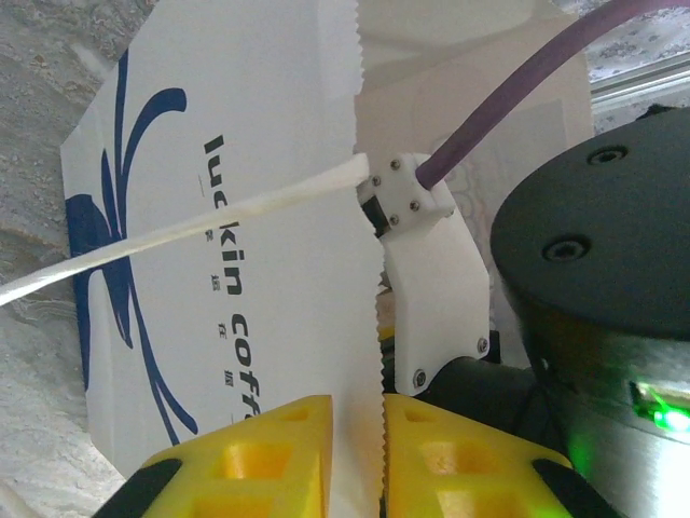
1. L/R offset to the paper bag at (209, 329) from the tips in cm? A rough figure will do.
left by 5 cm
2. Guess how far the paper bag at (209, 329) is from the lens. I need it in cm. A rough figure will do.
14 cm
